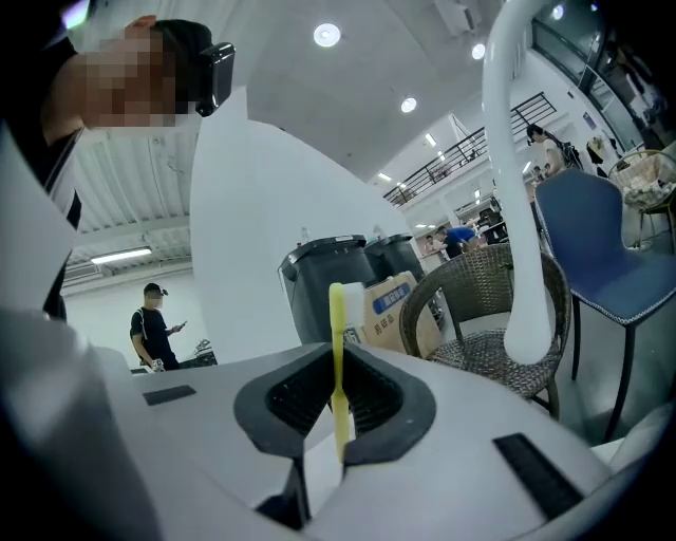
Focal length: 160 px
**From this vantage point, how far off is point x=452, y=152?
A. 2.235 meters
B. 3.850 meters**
B. 3.850 meters

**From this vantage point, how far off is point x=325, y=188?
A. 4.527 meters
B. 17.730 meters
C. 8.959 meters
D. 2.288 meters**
D. 2.288 meters

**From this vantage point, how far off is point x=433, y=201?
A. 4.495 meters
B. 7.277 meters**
A. 4.495 meters

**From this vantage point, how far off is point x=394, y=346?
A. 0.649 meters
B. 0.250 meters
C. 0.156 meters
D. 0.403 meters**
A. 0.649 meters

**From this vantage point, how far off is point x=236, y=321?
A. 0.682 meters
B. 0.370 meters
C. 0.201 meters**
B. 0.370 meters

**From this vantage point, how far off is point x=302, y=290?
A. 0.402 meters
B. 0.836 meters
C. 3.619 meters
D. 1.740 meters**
B. 0.836 meters

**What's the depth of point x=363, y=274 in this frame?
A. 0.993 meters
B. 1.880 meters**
A. 0.993 meters

